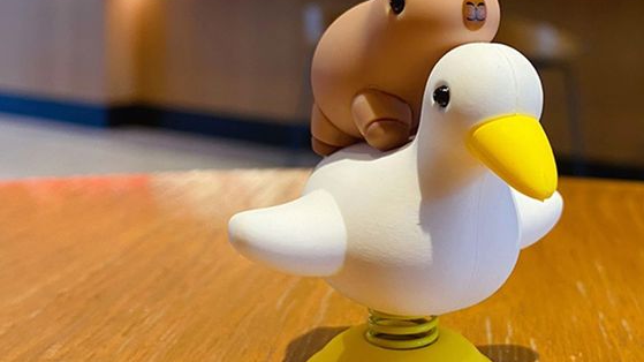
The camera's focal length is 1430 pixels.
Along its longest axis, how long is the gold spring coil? about 0.6 inches
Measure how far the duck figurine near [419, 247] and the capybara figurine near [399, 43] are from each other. about 1.5 inches
